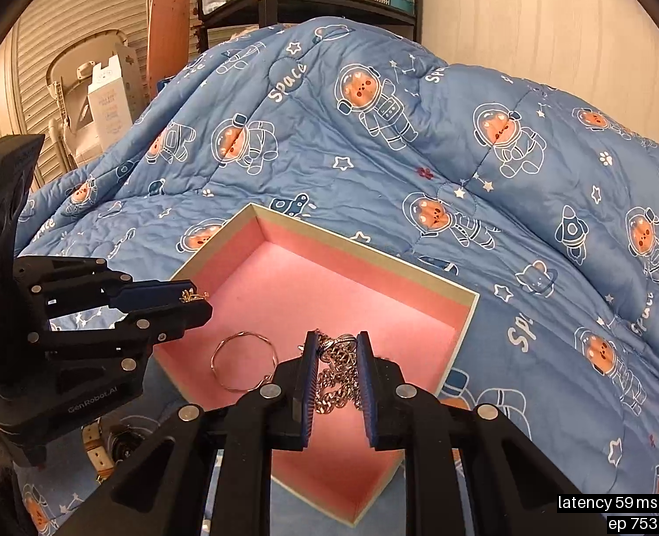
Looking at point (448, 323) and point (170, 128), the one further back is point (170, 128).
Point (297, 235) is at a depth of 22.3 cm.
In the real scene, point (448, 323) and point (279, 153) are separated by 30.3 cm, point to point.
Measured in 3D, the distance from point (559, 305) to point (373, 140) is 31.0 cm.
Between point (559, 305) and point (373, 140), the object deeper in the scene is point (373, 140).
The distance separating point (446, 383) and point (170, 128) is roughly 47.6 cm.
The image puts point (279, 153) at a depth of 34.8 cm.
